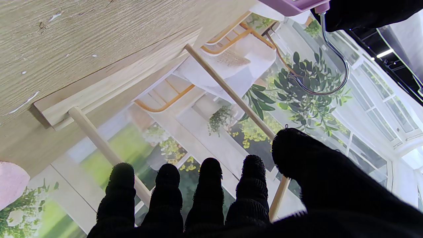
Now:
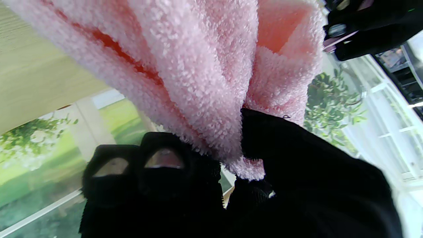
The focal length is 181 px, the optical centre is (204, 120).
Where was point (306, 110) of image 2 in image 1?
[296, 102]
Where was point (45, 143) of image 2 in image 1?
[26, 223]
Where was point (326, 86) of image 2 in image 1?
[310, 73]
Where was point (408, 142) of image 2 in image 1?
[392, 110]
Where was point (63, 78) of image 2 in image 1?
[26, 156]
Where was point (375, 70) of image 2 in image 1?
[351, 45]
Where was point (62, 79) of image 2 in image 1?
[26, 157]
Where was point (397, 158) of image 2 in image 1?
[384, 128]
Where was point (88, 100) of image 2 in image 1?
[63, 157]
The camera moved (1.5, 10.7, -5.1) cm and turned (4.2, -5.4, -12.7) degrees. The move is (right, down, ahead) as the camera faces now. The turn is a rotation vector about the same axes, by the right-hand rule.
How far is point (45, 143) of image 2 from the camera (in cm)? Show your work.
Match in image 1: (26, 223)
Lens distortion: too large to triangulate
Estimated depth: about 45.7 cm
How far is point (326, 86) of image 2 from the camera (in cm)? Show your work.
Match in image 1: (310, 73)
Lens distortion: small
Without the rotation = (310, 73) rotated by (-4.2, 5.4, 12.7) degrees = (340, 112)
Parallax in y = 112 - 86 = 26 px
Pixels from centre = 112 - 120 = -8 px
Depth = (focal length * move down - pixels from centre * move ahead) / parallax = (181 * 10.7 - (-8) * (-5.1)) / 26 = (1936.7 - 40.8) / 26 = 1895.9 / 26 = 72.9 cm
